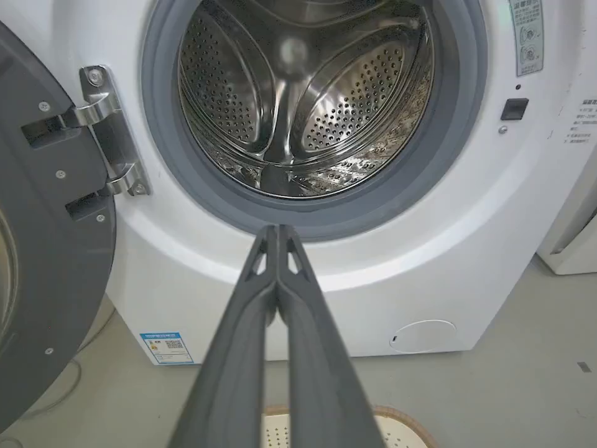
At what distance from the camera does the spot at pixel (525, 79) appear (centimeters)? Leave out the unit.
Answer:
29.9
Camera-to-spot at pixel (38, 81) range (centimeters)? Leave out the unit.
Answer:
21.6
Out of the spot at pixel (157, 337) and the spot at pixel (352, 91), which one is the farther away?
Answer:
spot at pixel (352, 91)
